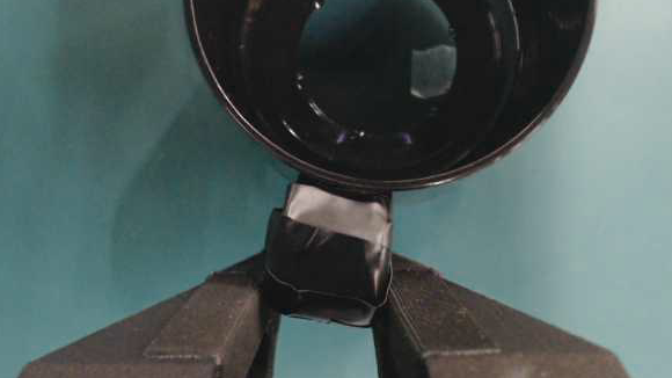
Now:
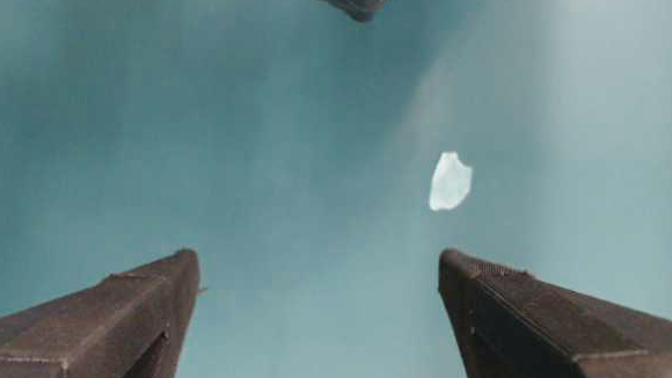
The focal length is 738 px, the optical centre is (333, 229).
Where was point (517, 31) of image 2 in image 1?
[515, 261]
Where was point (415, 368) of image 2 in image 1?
out of view
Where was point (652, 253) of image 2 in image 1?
out of view
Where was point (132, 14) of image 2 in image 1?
[35, 238]
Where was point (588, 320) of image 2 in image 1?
on the gripper
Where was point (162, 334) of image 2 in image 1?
on the gripper
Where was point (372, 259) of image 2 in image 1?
out of view
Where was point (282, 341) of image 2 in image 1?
out of view
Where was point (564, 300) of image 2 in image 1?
on the gripper
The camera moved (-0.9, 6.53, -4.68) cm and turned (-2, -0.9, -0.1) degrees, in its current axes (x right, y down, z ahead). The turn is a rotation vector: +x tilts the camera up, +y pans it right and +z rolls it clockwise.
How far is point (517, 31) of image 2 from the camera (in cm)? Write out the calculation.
In image 1: (515, 261)
Lens distortion: small
With the camera's turn undone = (515, 261) rotated by (2, 0.9, 0.1) degrees = (527, 236)
Disparity in y = 236 - 31 = 205 px
Pixels from centre = 236 - 229 = 7 px
Depth = (focal length * move down - pixels from centre * move ahead) / disparity = (738 * 6.53 - 7 * (-4.68)) / 205 = (4819.14 - (-32.76)) / 205 = 4851.9 / 205 = 23.7 cm
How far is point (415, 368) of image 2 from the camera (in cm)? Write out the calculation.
In image 1: out of view, so can't triangulate
Depth: about 22.9 cm
